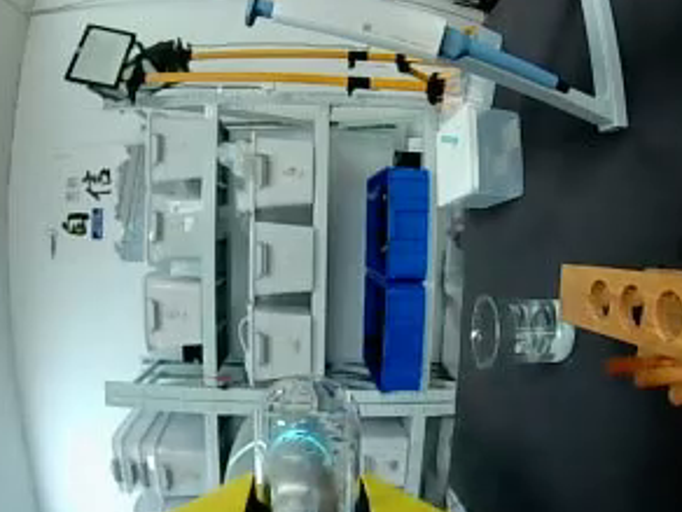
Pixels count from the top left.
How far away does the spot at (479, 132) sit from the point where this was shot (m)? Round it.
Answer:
0.5 m
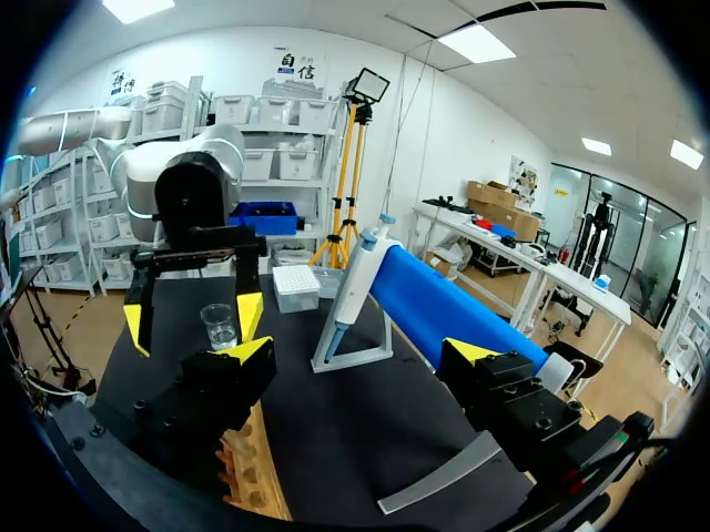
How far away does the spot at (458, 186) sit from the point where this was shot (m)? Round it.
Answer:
3.0 m
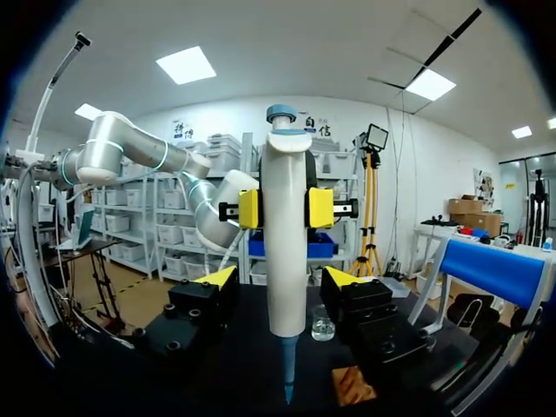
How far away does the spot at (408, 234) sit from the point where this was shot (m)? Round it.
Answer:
2.3 m
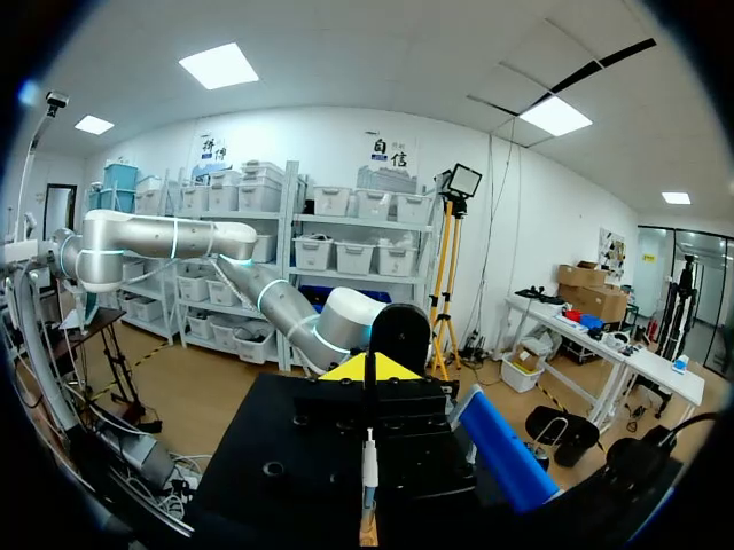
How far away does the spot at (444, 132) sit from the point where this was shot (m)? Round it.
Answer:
2.3 m
